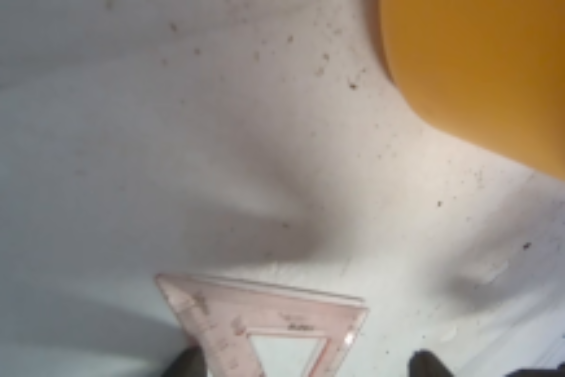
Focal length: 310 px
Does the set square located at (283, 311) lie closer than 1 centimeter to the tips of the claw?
no

